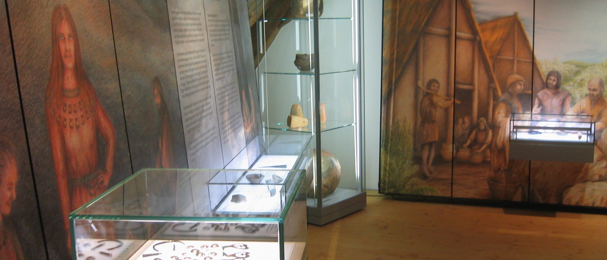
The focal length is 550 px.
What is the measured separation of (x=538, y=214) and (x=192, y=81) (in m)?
3.10

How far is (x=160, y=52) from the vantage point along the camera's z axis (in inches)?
96.6

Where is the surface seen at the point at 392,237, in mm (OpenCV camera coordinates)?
(646, 777, 3982)

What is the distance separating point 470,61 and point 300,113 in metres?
1.46

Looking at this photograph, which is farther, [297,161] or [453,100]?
[453,100]

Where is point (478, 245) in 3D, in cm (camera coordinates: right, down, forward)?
(120, 80, 378)

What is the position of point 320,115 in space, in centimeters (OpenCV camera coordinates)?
(13, -11, 417)

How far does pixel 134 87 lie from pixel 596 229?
351cm

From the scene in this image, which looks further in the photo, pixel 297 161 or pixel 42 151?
pixel 297 161

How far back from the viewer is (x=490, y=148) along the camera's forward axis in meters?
4.52

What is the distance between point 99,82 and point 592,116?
3.70 m

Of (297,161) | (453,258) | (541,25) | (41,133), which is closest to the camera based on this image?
(41,133)

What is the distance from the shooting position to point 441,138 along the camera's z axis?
4625 mm

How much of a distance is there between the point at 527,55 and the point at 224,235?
3.53 m

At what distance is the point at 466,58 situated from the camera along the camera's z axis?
4.43 m

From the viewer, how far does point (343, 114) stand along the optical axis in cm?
437

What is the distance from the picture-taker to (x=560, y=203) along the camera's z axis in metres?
4.44

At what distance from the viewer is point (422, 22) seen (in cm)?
449

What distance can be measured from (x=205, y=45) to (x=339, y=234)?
5.98 feet

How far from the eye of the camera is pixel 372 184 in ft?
16.9

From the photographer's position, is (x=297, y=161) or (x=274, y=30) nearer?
(x=297, y=161)

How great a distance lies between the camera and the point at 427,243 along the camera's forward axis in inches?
151

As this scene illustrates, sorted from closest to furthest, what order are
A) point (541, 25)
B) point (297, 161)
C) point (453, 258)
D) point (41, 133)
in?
point (41, 133) < point (297, 161) < point (453, 258) < point (541, 25)
